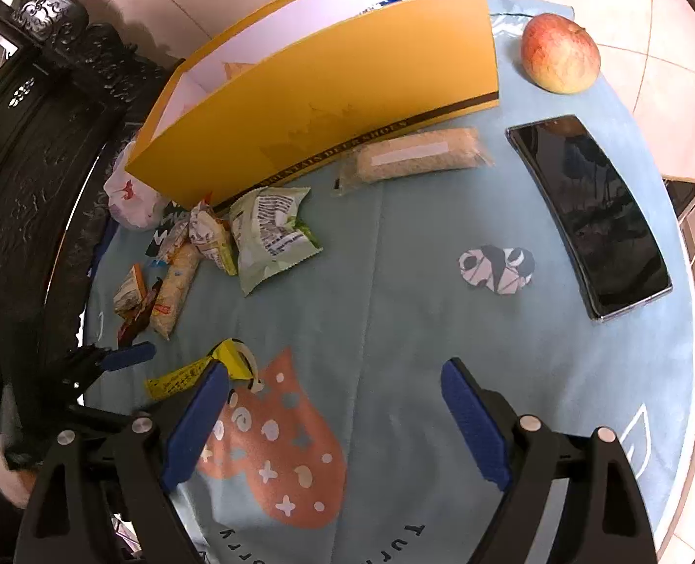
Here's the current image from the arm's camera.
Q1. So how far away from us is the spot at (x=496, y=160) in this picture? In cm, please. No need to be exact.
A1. 19 centimeters

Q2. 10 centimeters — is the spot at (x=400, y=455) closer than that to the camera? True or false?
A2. false

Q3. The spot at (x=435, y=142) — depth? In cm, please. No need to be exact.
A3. 19 centimeters

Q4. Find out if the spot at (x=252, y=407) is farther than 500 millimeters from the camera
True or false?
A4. false

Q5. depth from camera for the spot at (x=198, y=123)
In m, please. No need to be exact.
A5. 0.19 meters

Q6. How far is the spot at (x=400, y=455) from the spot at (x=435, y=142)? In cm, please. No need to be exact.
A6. 21 centimeters

